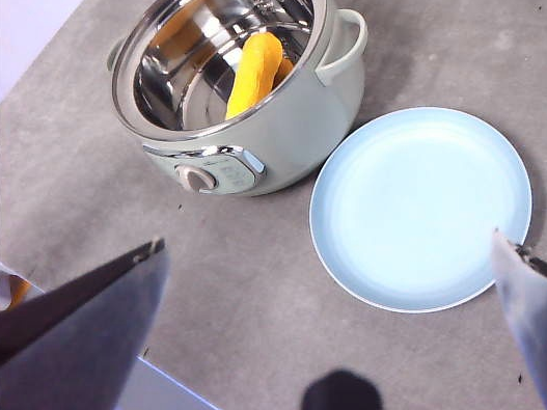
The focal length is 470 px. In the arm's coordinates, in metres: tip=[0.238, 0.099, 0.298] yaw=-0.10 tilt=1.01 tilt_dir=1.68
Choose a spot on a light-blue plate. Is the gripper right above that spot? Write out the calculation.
Light-blue plate: pixel (412, 195)
Where the gripper would land: (445, 398)
Error right in the image ≈ -0.007 m
Error up in the image ≈ 0.170 m
Image right, in the arm's axes = (cos(yaw), sin(yaw)) = (cos(-0.10), sin(-0.10)) = (0.995, -0.100)
Image up, in the arm's axes = (-sin(yaw), cos(yaw)) = (0.100, 0.995)
Move = error right × image right + error up × image up = -0.007 × (0.995, -0.100) + 0.170 × (0.100, 0.995) = (0.010, 0.170) m
Goal = tip + move = (0.238, 0.099) + (0.010, 0.170) = (0.248, 0.269) m
Distance to move = √(0.010² + 0.170²) = 0.170 m
Lined up (within 0.02 m)? 0.170 ≥ 0.02, so no
